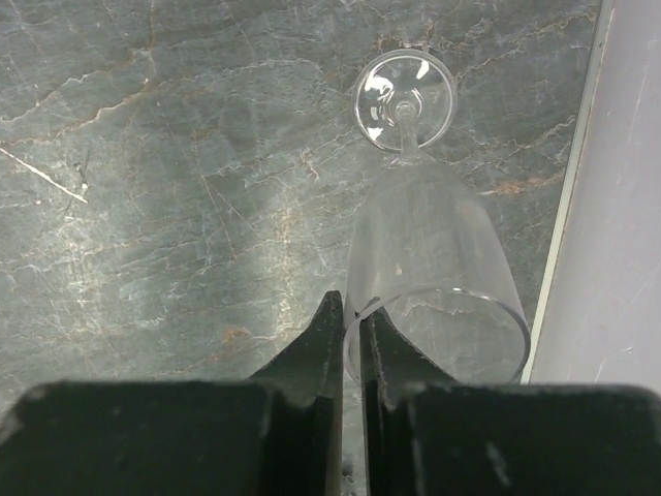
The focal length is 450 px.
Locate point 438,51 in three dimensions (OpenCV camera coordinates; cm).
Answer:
(7.3, -13.2, 29.6)

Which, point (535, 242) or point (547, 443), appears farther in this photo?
point (535, 242)

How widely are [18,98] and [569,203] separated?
390 mm

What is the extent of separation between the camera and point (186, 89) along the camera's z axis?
0.925 ft

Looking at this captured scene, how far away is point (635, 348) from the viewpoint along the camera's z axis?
328 mm

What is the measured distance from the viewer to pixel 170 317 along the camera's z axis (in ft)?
1.091

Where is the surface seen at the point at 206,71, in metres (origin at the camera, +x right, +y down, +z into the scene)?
(-0.076, -0.109, 0.280)

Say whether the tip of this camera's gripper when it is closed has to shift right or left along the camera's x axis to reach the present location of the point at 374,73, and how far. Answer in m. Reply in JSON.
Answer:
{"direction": "right", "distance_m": 0.022}

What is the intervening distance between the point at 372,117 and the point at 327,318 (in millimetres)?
220

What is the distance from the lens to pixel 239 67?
0.926ft

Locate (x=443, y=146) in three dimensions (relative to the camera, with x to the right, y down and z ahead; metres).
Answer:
(0.082, -0.074, 0.319)

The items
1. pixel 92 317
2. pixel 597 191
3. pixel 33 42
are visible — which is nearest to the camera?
pixel 33 42

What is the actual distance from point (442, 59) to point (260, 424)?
1.021ft

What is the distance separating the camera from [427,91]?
304 mm

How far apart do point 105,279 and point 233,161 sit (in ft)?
0.396

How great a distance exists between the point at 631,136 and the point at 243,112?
0.955 ft

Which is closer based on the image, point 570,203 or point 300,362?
point 300,362

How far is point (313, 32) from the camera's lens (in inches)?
11.07

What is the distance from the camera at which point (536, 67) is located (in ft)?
1.016

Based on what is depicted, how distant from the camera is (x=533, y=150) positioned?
0.331 m

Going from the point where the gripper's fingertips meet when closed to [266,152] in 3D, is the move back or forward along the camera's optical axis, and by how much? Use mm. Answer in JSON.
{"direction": "forward", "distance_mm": 153}

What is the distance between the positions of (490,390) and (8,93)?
0.324m

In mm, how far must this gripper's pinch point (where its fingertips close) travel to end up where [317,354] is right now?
59

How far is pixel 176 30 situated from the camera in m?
0.270

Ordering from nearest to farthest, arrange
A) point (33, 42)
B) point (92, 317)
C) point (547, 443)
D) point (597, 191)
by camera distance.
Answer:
point (547, 443)
point (33, 42)
point (92, 317)
point (597, 191)

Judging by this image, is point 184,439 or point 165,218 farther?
point 165,218

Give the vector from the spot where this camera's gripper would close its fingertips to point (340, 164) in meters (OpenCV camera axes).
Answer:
(-0.001, -0.075, 0.163)
